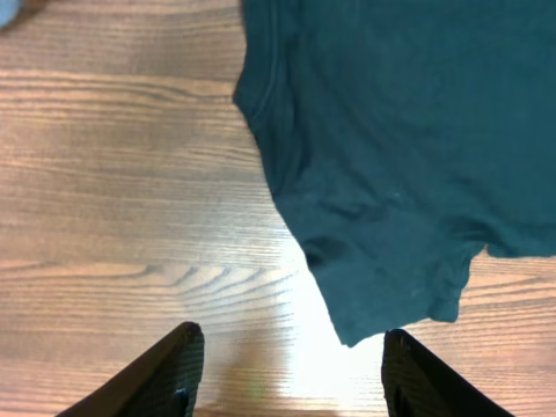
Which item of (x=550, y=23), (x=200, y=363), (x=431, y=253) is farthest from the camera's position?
(x=431, y=253)

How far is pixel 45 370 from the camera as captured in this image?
40.0cm

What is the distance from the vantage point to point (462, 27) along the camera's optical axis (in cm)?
25.4

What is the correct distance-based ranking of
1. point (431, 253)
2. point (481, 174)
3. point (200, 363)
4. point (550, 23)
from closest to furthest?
1. point (200, 363)
2. point (550, 23)
3. point (481, 174)
4. point (431, 253)

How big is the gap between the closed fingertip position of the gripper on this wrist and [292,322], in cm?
28.2

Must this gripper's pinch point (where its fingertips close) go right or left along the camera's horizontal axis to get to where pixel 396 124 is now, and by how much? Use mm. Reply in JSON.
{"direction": "right", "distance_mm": 87}

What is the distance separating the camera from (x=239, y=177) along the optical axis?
306 mm

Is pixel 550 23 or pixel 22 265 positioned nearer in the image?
pixel 550 23

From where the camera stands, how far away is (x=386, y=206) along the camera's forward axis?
1.022ft

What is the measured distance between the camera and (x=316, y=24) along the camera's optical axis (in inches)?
10.14

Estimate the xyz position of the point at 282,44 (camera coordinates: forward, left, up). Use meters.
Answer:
(0.264, -0.003, 0.115)

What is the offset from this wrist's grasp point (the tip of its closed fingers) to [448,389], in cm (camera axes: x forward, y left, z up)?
(-3.4, -2.5, 0.3)

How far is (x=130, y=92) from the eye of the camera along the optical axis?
0.281 meters

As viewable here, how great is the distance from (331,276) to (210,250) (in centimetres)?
11.2

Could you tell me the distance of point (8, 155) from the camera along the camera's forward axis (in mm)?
304

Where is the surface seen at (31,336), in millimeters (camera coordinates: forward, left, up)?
(380, 243, -127)

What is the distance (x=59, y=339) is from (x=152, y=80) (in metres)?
0.278

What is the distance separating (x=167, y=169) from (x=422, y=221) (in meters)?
0.216

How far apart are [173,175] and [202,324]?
154 millimetres

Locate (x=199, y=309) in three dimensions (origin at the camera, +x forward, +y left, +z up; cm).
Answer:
(36.2, 7.4, -9.7)

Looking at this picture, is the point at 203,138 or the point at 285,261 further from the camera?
the point at 285,261

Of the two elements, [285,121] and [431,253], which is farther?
[431,253]

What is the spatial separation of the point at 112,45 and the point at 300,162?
0.158 metres

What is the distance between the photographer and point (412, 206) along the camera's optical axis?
1.019 feet

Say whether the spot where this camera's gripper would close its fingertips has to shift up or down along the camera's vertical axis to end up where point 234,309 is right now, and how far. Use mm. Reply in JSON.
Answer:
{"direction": "down", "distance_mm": 63}

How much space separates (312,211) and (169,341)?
240 millimetres

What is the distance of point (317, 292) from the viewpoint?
0.351 metres
